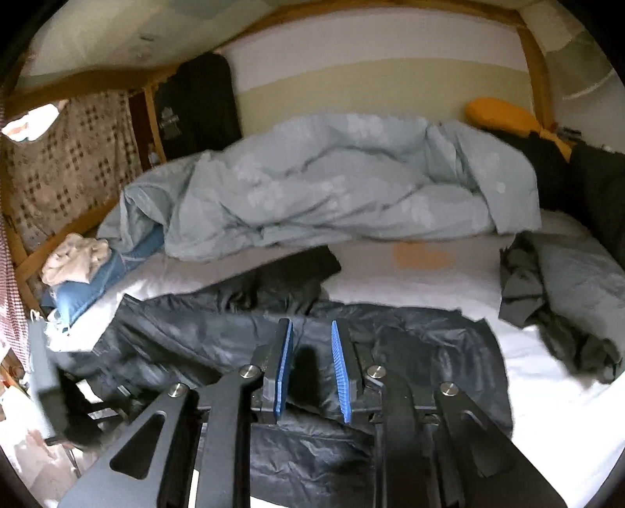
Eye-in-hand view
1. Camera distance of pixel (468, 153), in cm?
49.0 cm
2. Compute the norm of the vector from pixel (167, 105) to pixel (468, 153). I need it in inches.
53.9 in
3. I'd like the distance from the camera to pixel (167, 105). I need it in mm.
901 mm
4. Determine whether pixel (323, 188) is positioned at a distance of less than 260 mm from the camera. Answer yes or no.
No
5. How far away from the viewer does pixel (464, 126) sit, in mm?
566 mm
